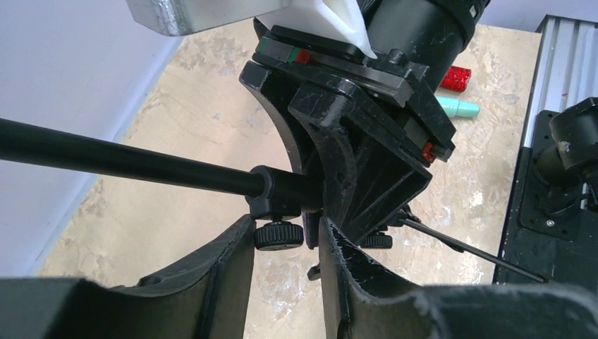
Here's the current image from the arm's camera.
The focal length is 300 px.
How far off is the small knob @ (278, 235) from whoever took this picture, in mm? roughly 126 mm
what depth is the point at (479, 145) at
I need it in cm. roughly 49.1 cm
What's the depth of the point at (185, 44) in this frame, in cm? roughly 68.2 cm
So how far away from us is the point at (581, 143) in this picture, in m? roughly 0.339 m
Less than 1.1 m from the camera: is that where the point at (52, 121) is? yes
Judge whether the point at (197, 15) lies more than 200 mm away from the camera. no
